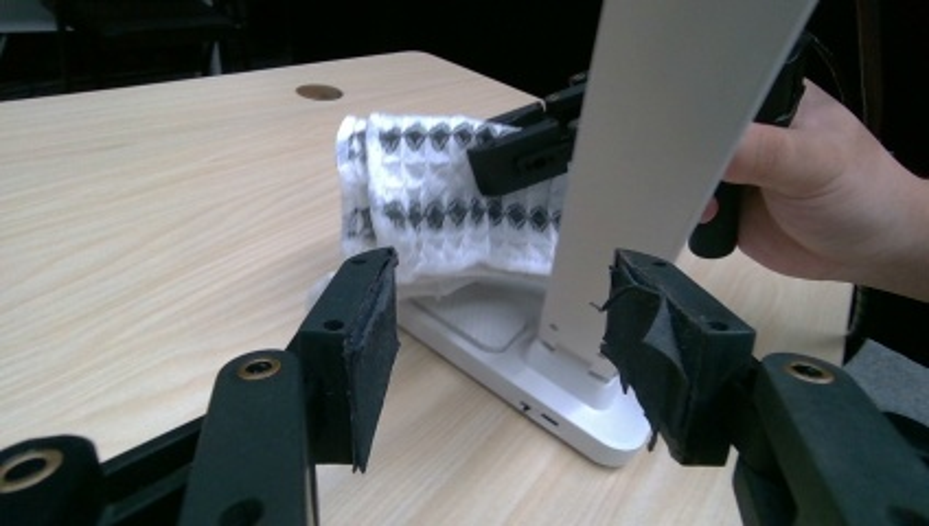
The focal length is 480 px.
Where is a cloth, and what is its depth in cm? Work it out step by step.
Pixel: (465, 235)
Edges: (450, 117), (450, 290)
Apparent size = 290 - 117 = 173 px
Physical size ~ 8.1 cm
Depth = focal length * physical size / apparent size = 480 * 8.1 / 173 = 22.5 cm
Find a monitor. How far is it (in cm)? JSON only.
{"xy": [689, 60], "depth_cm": 11.6}
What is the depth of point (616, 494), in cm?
20.3
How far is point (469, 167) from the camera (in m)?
0.209
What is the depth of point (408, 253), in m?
0.211
